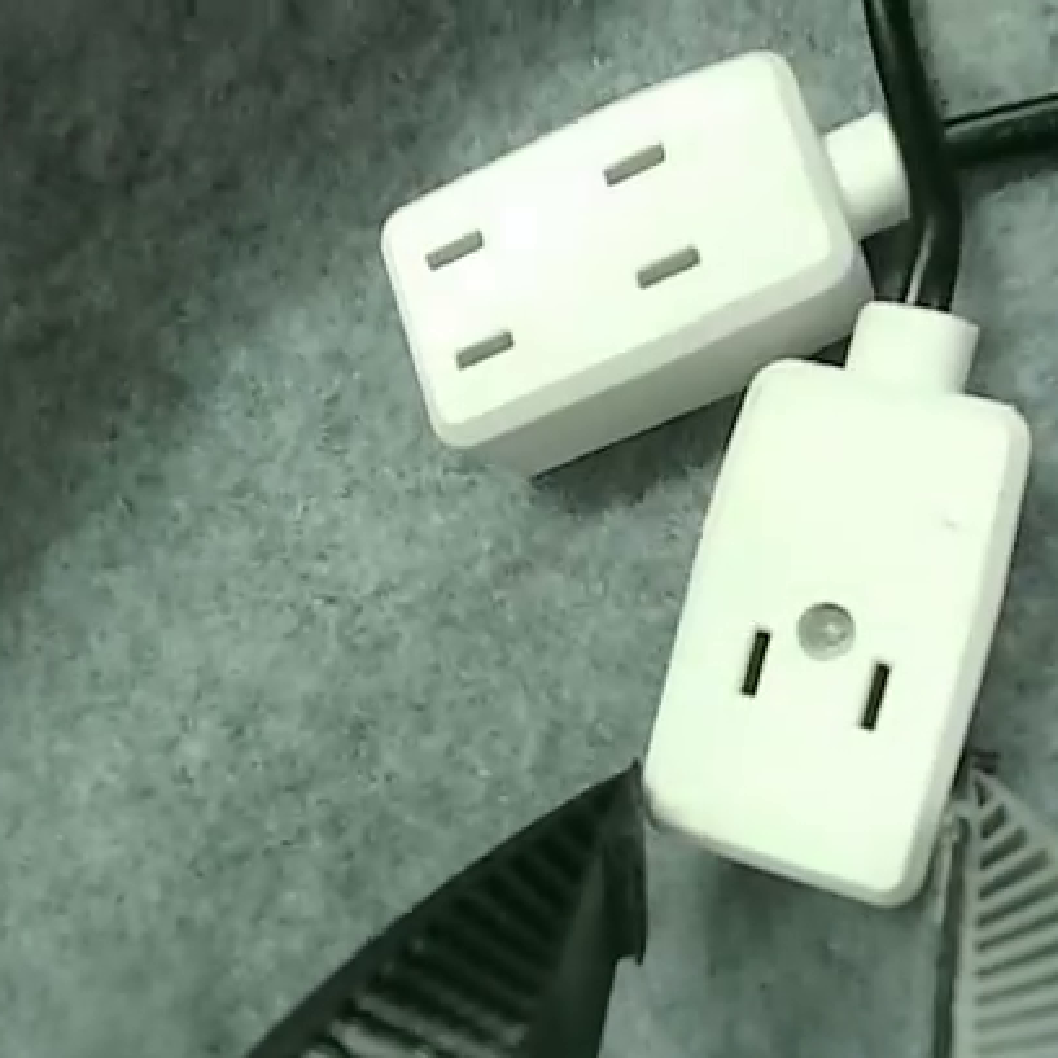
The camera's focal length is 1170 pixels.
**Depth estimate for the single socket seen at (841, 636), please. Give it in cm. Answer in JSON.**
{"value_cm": 11.1}

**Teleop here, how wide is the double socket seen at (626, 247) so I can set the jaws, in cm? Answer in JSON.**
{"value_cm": 3.1}

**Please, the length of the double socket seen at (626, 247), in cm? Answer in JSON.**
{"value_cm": 5.3}

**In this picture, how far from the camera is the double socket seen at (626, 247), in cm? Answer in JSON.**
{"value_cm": 11.6}

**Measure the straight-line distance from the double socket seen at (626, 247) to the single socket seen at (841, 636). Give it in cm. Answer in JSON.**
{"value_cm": 4.4}

